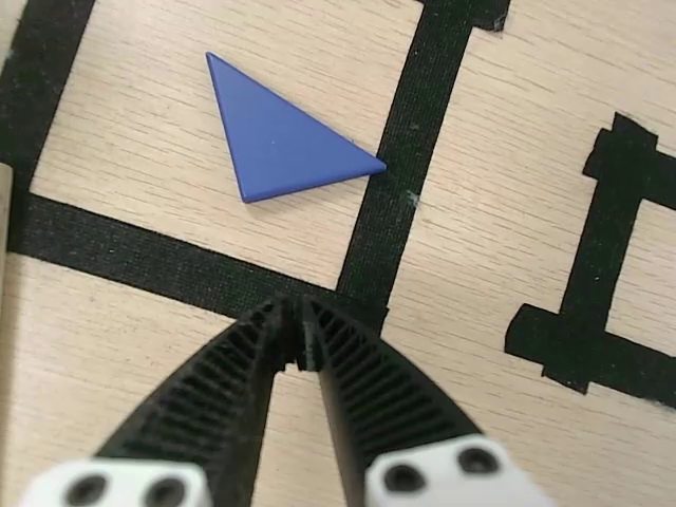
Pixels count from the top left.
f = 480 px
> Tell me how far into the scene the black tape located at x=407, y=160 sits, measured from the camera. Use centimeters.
16.4 centimeters
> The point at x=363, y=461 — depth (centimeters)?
8.3 centimeters
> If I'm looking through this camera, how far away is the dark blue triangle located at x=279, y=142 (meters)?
0.150 meters
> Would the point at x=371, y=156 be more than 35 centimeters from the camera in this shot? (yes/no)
no
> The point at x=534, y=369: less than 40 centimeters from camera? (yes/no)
yes
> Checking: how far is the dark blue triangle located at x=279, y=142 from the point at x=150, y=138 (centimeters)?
4.2 centimeters
